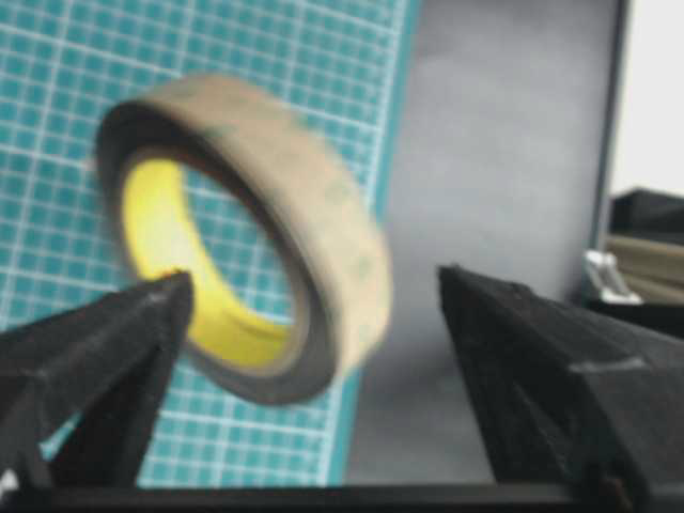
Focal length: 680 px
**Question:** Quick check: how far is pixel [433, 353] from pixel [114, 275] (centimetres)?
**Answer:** 15.7

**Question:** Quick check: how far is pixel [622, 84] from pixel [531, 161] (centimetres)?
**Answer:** 7.7

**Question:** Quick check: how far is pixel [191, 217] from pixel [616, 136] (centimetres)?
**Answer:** 24.1

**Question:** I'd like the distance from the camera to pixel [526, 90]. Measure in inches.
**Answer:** 14.2

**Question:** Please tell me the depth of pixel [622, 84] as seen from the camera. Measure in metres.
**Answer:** 0.381

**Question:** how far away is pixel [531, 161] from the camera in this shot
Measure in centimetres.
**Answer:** 36.1

